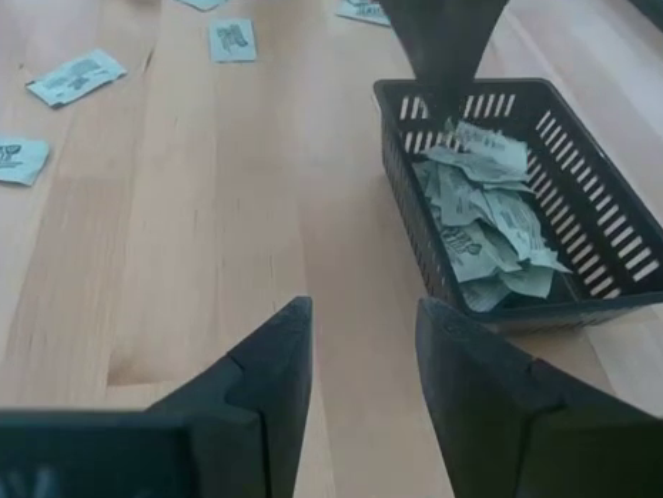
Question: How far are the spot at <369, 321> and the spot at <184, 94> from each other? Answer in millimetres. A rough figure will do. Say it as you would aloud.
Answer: Two hundred thirteen millimetres.

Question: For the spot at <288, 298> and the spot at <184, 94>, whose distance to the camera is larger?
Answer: The spot at <184, 94>.

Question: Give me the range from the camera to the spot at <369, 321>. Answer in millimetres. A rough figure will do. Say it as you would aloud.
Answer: Two hundred thirty-two millimetres.

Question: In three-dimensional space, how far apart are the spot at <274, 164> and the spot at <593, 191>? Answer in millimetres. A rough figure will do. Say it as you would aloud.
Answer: One hundred eighty-four millimetres.

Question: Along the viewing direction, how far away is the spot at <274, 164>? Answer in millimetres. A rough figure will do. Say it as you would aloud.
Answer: Two hundred ninety-two millimetres.

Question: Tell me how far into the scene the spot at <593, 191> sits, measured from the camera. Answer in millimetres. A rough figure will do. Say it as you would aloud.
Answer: Two hundred forty-seven millimetres.

